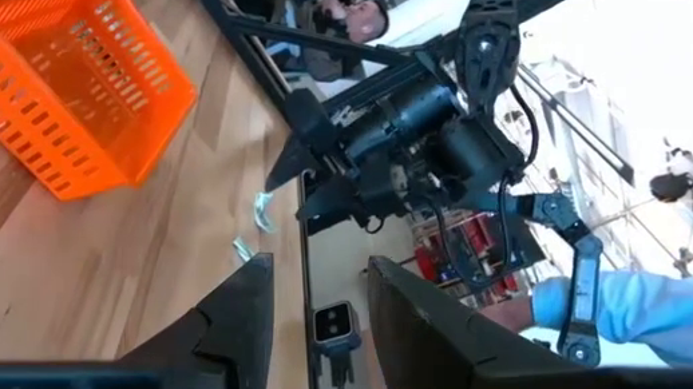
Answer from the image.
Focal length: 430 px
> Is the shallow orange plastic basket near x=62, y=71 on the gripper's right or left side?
I'd say left.
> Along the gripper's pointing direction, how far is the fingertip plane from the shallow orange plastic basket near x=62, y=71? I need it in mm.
About 223 mm.
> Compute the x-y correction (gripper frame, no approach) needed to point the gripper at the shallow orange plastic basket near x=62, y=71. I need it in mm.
Move 171 mm to the left and 39 mm up.
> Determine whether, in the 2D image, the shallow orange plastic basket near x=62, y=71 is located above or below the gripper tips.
The shallow orange plastic basket near x=62, y=71 appears above the gripper tips in the 2D image.
